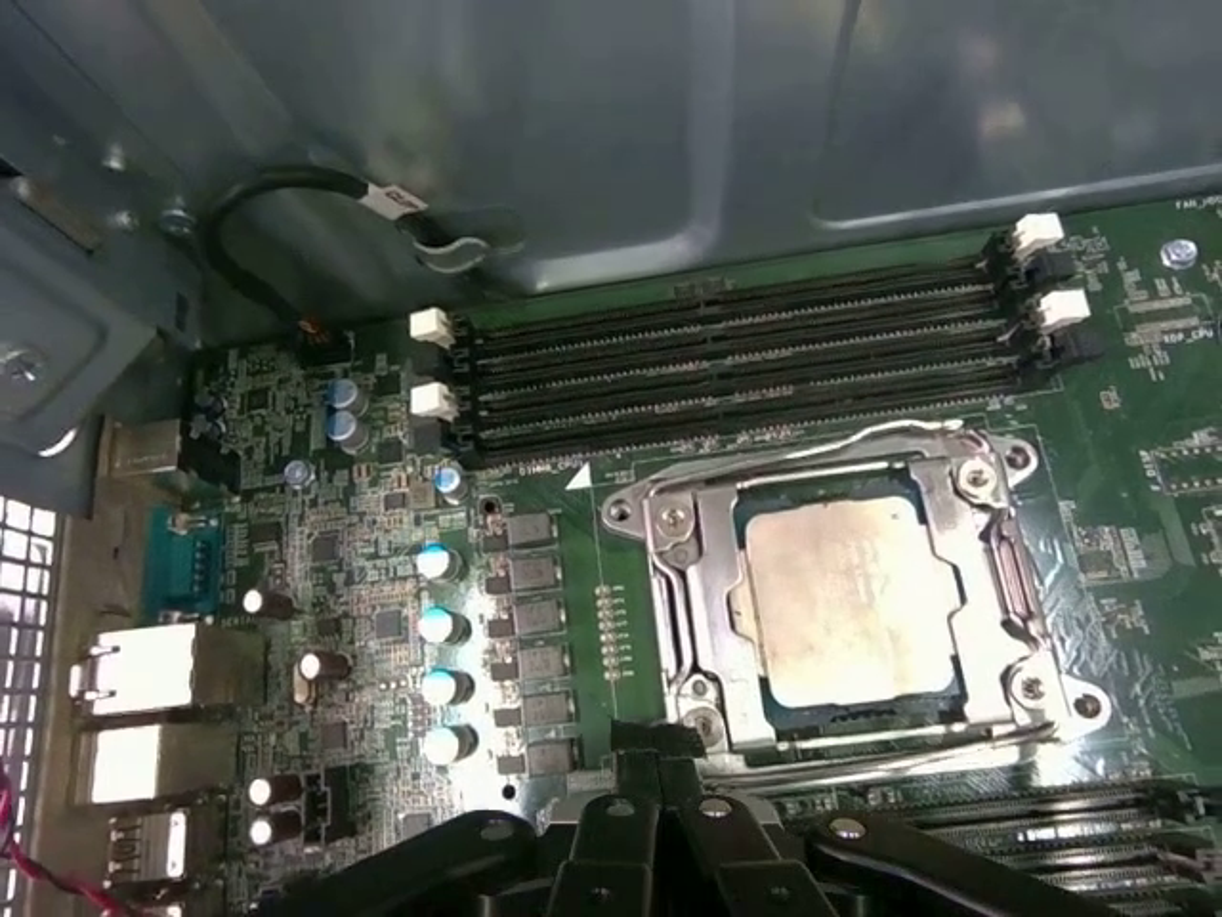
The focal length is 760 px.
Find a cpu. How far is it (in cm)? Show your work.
Pixel: (850, 602)
Edge pixels: (736, 622), (956, 582)
Size in the image = sqrt((956 - 736)**2 + (622 - 582)**2) = 224 px
Actual size ~ 4.9 cm
Distance from the camera = focal length * actual size / size in the image = 760 * 4.9 / 224 = 16.6 cm
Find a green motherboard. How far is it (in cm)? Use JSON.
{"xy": [346, 575], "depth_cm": 19.0}
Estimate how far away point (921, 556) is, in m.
0.168
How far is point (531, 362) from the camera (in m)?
0.196
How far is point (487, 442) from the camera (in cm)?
19.2
